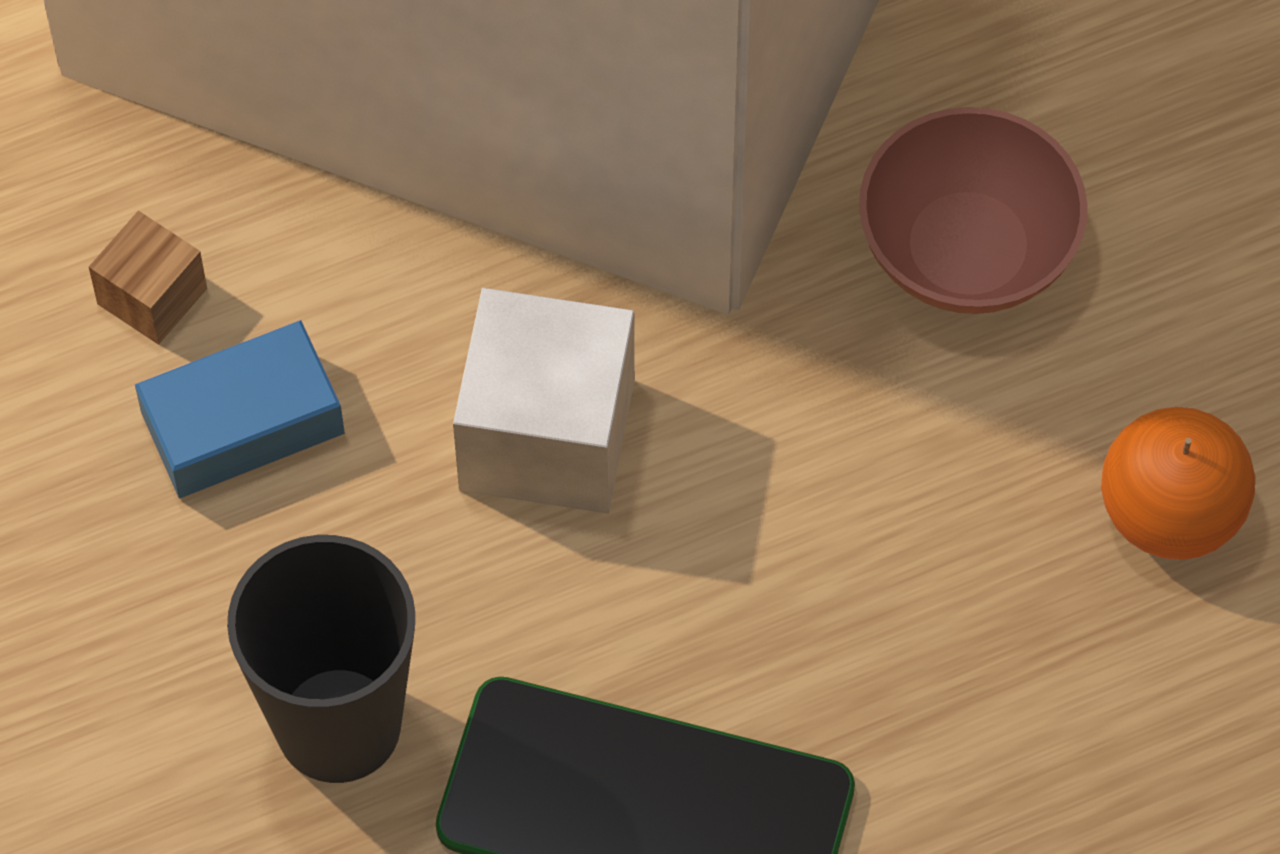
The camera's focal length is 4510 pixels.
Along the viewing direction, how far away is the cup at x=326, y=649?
Depth: 1.78 m.

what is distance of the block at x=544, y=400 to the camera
About 1.78 m.

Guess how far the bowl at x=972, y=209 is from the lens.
I'd estimate 1.88 m.

